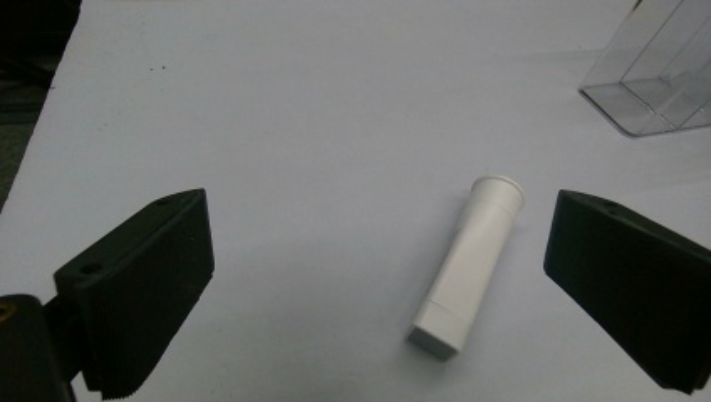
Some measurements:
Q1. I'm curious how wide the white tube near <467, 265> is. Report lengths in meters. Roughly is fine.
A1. 0.02 m

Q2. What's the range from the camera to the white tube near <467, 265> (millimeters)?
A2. 154 mm

